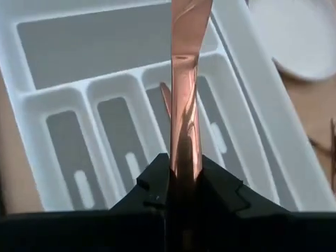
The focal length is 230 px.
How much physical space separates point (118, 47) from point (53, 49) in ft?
0.251

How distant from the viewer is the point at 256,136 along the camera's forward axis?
0.943 feet

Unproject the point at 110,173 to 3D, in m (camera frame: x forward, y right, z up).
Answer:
(0.253, -0.064, -0.053)

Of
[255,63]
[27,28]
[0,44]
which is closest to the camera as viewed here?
[0,44]

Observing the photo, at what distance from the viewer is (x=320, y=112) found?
39.1 cm

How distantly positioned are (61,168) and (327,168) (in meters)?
0.393

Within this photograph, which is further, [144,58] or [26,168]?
[144,58]

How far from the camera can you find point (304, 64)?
1.287 ft

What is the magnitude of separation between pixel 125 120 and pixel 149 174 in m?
0.195

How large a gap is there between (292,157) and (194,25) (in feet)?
0.866

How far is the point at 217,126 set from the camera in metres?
0.282

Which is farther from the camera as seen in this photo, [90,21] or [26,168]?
[90,21]

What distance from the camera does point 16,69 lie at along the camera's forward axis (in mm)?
216

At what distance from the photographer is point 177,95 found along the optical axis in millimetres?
92

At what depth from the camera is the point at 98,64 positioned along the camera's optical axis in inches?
10.60

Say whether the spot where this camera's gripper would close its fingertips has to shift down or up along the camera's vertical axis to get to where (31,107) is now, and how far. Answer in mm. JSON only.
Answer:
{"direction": "up", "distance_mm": 38}

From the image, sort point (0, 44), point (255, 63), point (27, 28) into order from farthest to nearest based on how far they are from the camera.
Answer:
point (255, 63)
point (27, 28)
point (0, 44)

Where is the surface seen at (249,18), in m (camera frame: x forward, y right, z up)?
(0.312, 0.110, 0.147)

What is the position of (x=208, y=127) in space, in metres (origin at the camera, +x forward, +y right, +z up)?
(0.275, 0.048, -0.002)

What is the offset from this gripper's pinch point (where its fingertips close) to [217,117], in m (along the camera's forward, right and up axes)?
(0.176, 0.055, 0.031)

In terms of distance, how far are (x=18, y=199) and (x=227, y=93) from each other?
0.265m

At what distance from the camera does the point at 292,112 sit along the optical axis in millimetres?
293

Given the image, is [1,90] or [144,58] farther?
[144,58]

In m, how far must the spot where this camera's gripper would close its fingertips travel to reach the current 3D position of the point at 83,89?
0.167

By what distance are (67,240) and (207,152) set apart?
0.240 metres

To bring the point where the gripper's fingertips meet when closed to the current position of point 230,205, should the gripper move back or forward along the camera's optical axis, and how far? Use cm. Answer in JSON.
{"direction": "back", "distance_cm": 4.7}

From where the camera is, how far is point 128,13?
30.0cm
